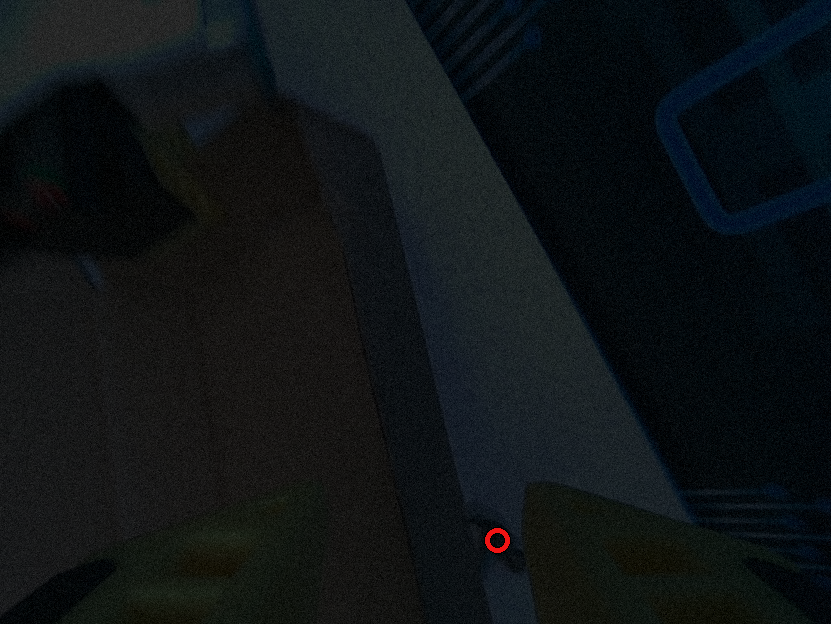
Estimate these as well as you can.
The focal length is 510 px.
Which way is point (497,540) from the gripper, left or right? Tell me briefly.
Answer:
Right!
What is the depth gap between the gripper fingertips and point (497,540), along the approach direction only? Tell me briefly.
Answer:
Approx. 19 cm.
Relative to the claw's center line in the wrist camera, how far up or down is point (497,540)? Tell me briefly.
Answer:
Jog 24 cm down.
